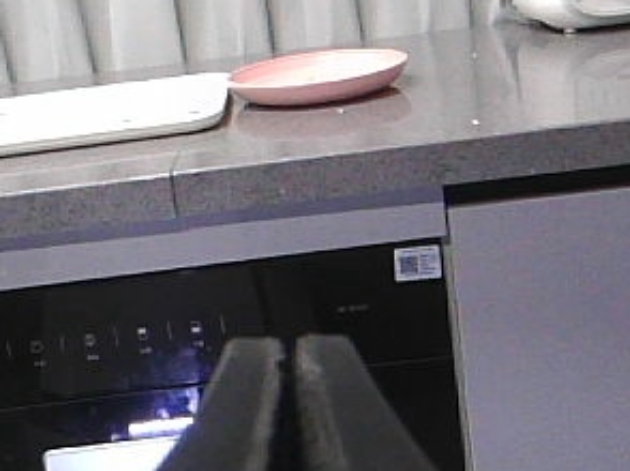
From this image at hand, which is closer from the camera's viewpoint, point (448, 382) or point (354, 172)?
point (354, 172)

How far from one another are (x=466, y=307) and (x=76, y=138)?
1.331 ft

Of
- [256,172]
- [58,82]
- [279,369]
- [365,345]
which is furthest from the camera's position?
[58,82]

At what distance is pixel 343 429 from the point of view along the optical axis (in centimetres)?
9.6

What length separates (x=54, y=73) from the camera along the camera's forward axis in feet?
4.967

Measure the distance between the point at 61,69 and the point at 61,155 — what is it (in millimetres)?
538

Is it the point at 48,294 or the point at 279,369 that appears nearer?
the point at 279,369

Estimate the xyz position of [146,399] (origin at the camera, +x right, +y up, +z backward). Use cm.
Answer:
(-15.2, -14.8, -97.3)

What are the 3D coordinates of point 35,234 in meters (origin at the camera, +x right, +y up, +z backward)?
(-0.239, 0.001, -0.909)

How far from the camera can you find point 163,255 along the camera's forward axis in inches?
36.51

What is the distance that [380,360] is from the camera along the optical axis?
3.166 feet

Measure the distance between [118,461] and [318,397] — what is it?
3.049 ft

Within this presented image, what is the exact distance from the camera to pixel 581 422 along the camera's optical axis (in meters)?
0.982

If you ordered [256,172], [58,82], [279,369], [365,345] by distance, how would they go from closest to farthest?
[279,369]
[256,172]
[365,345]
[58,82]

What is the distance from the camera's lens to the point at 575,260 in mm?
930

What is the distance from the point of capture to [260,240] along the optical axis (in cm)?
92.3

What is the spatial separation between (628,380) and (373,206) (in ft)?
0.918

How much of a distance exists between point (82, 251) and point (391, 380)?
0.298 metres

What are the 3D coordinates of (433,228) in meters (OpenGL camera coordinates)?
(0.103, 0.007, -0.924)

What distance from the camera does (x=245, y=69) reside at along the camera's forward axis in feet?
3.895

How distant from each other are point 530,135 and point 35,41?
875 mm

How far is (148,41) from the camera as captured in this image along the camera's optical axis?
4.896 ft

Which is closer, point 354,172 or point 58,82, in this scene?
point 354,172
